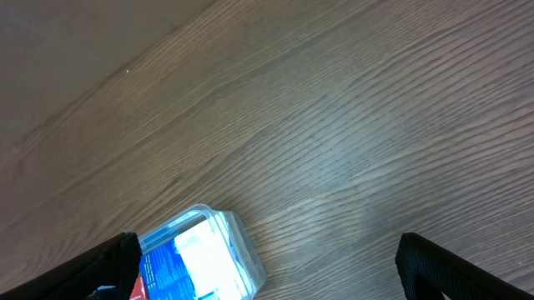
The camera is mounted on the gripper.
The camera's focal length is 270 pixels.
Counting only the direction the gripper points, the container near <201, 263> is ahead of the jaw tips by 18.8 cm.
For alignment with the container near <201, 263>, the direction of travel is left.
